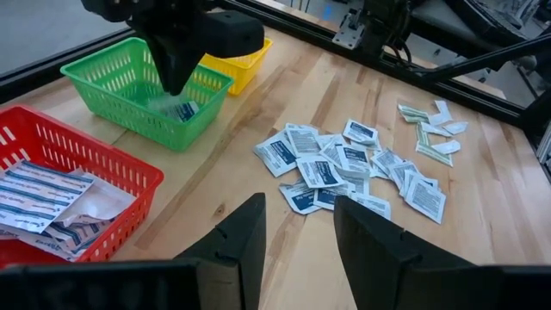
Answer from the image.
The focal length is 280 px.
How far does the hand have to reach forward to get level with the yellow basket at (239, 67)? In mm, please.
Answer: Still 297 mm.
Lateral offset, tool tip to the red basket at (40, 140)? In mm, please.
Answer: It comes to 230 mm left.
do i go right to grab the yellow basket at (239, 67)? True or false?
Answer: false
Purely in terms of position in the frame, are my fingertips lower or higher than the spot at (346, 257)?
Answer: The fingertips are higher in the frame.
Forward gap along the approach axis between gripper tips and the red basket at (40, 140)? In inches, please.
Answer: Still 5.8 in.
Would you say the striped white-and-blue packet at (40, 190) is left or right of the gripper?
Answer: Left, that's it.
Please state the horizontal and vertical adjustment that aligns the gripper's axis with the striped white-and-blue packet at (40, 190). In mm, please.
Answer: It's 200 mm left and 45 mm down in the gripper's frame.
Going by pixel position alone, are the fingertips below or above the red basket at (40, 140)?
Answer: The fingertips appear below the red basket at (40, 140) in the picture.
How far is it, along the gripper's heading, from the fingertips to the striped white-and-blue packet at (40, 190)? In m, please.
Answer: Still 0.101 m.
